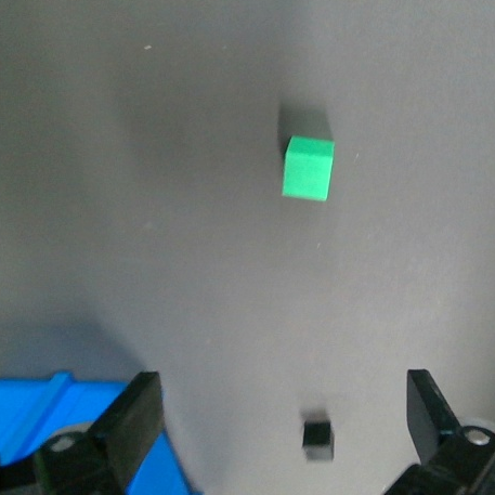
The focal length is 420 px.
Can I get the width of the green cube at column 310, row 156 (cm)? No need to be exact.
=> ~3 centimeters.
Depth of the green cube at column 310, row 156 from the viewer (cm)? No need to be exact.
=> ~31 centimeters.
